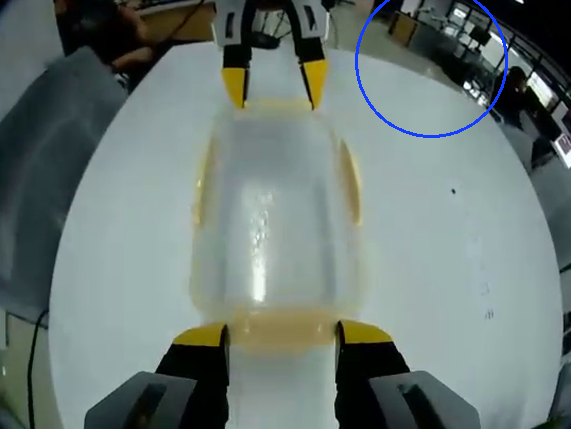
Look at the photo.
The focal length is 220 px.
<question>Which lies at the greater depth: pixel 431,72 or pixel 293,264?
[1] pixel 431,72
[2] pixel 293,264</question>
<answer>[1]</answer>
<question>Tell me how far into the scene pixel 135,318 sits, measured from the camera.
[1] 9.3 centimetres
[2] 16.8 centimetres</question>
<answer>[2]</answer>
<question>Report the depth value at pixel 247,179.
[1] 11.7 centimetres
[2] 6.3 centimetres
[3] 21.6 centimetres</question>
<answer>[3]</answer>
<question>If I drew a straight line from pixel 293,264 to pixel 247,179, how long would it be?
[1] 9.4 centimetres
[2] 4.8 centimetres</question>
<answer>[1]</answer>
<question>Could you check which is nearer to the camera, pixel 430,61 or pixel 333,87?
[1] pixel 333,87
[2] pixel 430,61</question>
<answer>[1]</answer>
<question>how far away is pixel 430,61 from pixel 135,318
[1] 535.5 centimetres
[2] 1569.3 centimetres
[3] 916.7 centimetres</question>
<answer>[1]</answer>
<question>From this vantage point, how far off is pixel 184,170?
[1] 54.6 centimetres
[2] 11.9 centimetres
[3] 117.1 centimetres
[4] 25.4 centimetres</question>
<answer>[4]</answer>
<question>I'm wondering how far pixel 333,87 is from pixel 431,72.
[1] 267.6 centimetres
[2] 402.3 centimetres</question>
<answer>[2]</answer>
